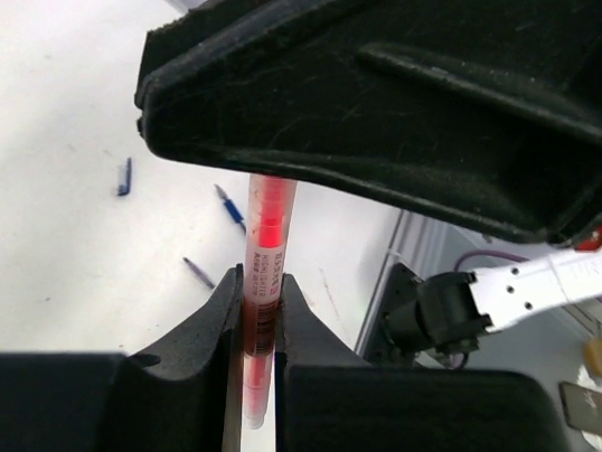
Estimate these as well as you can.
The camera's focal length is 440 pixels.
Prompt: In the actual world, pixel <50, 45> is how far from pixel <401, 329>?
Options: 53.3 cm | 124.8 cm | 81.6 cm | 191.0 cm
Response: 53.3 cm

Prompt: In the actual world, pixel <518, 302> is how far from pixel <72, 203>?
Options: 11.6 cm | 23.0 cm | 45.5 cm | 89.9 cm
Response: 45.5 cm

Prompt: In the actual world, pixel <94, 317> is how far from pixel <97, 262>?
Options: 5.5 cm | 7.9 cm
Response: 5.5 cm

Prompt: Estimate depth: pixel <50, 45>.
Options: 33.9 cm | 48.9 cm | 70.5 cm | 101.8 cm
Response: 48.9 cm

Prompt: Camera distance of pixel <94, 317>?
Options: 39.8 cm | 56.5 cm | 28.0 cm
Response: 39.8 cm

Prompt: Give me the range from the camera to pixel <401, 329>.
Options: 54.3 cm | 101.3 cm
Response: 54.3 cm

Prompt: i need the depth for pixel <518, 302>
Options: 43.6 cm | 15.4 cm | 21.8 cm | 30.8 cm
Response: 43.6 cm

